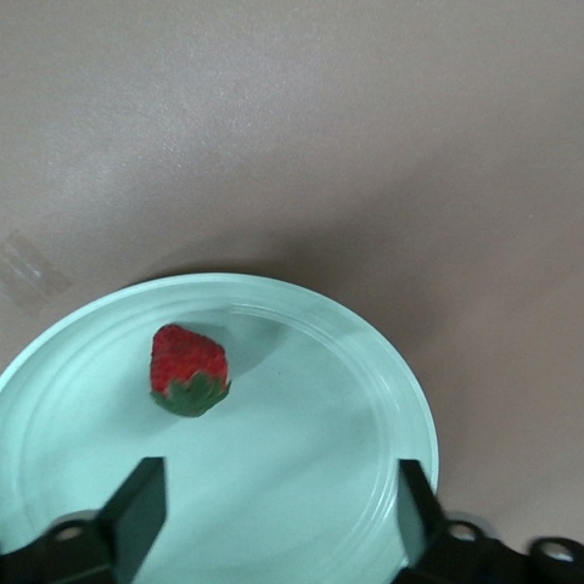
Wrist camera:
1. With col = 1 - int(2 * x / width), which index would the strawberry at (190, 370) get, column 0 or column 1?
column 1
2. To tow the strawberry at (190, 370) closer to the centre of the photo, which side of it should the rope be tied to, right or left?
right
